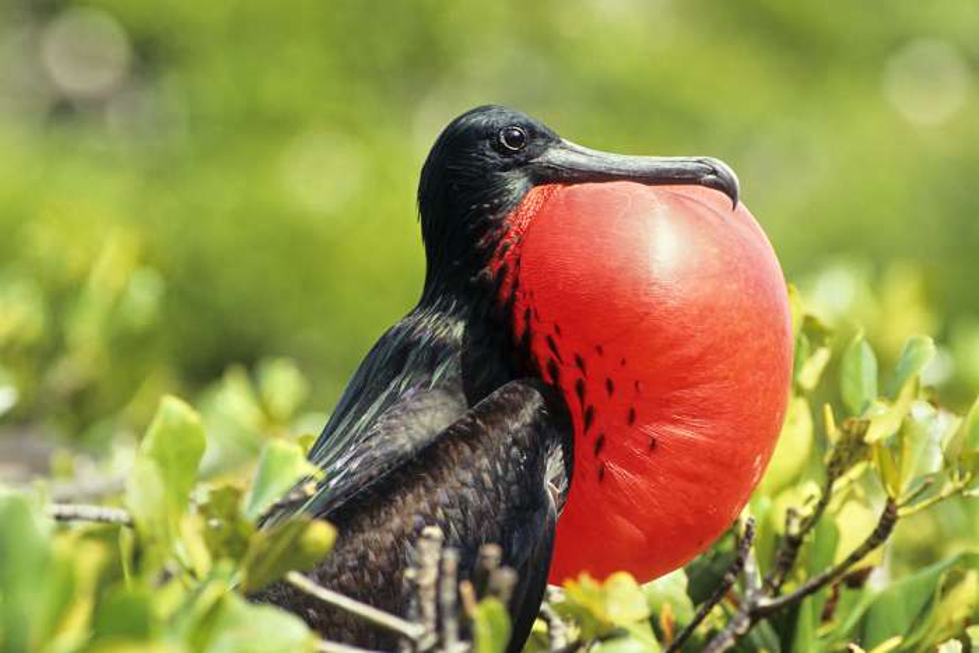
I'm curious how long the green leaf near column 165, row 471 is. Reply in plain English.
At its longest, the green leaf near column 165, row 471 measures roughly 0.07 m.
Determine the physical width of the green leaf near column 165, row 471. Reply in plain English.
Width-wise, the green leaf near column 165, row 471 comes in at 0.03 m.
